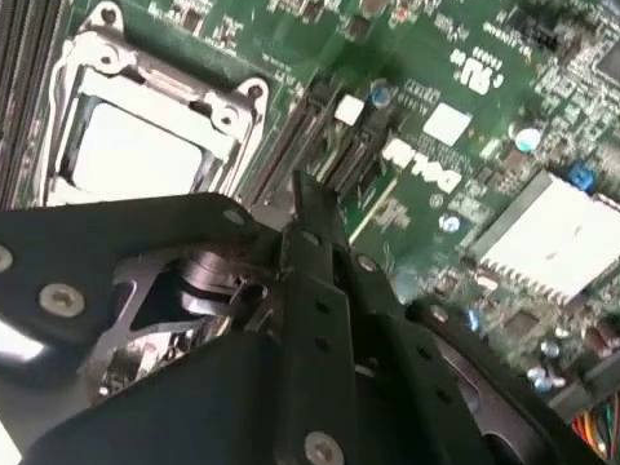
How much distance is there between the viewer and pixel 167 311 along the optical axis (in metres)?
0.106

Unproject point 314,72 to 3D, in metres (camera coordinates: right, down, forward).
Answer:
(0.001, -0.056, 0.179)

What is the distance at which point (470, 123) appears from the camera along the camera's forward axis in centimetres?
18.9

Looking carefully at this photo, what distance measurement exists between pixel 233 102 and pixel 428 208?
8.8 centimetres

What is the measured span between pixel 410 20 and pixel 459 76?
0.087 feet

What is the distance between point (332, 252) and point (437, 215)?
9.0 centimetres

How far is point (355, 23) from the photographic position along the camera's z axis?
0.170 m

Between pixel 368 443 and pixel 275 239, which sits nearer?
pixel 368 443

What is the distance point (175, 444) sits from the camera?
0.064 m

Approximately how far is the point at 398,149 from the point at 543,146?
6.0 cm

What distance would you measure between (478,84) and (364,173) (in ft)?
0.162

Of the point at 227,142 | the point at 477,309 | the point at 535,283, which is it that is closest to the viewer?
the point at 227,142

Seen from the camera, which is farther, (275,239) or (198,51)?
(198,51)

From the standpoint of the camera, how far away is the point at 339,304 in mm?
100

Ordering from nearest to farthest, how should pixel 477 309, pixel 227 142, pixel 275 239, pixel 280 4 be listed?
pixel 275 239 → pixel 280 4 → pixel 227 142 → pixel 477 309

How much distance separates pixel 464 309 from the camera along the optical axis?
0.237m

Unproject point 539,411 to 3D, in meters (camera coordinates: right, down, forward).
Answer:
(0.046, 0.036, 0.106)

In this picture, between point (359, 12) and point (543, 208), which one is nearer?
point (359, 12)

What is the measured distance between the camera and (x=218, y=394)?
0.075 m

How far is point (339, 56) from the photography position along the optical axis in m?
0.176

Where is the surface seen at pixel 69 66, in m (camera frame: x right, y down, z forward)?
(-0.086, -0.059, 0.175)

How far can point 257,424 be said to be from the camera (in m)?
0.072

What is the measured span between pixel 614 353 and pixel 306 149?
0.164 metres
